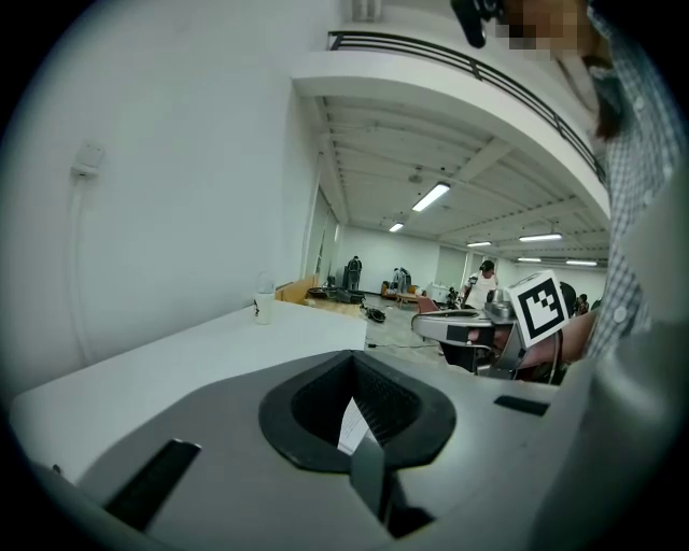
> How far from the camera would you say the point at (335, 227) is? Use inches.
177.2 inches
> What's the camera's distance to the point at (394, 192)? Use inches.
120.9 inches
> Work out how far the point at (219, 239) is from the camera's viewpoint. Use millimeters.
658 millimeters
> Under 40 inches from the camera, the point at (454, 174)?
Nope
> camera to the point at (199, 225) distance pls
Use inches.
20.8 inches
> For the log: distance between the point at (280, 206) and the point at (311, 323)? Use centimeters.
99.9 centimeters
